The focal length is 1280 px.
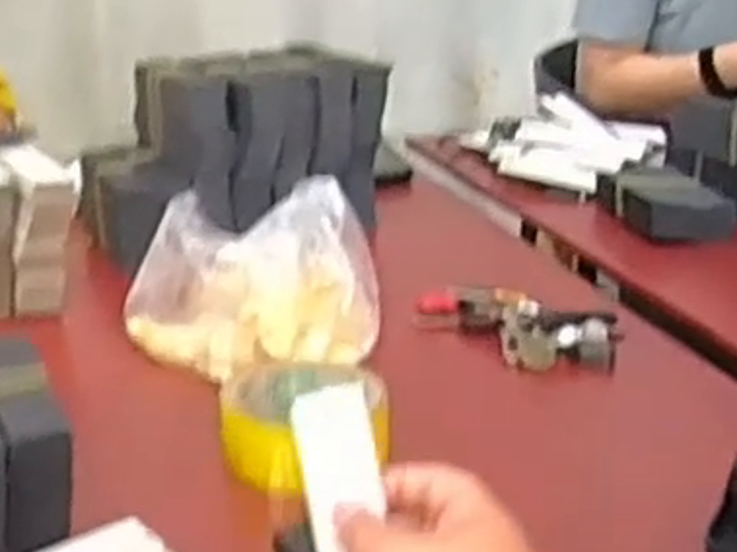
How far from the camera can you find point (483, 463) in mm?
924

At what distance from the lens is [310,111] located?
105.8 centimetres

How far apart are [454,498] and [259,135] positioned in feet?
1.88

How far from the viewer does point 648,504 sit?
831 millimetres

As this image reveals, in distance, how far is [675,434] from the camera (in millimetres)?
823

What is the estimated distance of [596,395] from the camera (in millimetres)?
869

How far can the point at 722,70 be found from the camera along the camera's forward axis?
5.162ft

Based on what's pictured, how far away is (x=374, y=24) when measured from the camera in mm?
2027

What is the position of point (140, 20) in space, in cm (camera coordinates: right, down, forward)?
(-35.1, -39.5, 194.2)

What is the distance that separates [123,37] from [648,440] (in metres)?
1.33

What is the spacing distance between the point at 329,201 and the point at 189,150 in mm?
197

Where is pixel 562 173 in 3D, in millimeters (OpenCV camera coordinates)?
(179, -95, 1174)

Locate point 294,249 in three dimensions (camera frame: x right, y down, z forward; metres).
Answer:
(-0.049, -0.018, 0.841)

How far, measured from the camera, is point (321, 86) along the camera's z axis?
107.2cm

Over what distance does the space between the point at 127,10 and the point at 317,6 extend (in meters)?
0.30

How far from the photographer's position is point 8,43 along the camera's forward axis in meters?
1.91

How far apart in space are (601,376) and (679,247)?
0.810 feet
